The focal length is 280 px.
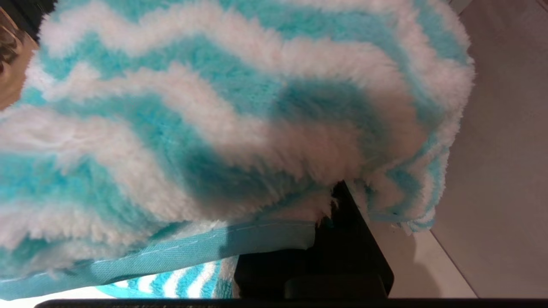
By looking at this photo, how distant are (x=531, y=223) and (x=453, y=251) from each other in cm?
8.1

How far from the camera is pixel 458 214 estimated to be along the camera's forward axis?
0.19 m

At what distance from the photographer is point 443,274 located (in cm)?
22.4

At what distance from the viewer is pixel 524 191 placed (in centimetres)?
14.1

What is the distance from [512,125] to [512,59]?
0.104ft

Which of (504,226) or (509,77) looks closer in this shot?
(509,77)

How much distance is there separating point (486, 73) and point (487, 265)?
5.58 inches

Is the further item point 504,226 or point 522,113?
point 504,226

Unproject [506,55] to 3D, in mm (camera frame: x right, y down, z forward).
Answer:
(100, -43, 118)

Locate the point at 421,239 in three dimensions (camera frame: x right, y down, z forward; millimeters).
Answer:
(124, 71, 234)

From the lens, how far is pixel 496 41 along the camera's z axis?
118 mm

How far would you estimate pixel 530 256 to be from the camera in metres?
0.16

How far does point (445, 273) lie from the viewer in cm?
22.5

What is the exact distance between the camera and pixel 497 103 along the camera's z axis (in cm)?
13.1

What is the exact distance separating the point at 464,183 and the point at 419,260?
89 mm

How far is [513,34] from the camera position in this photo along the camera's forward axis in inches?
4.45

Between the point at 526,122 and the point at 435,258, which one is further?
the point at 435,258
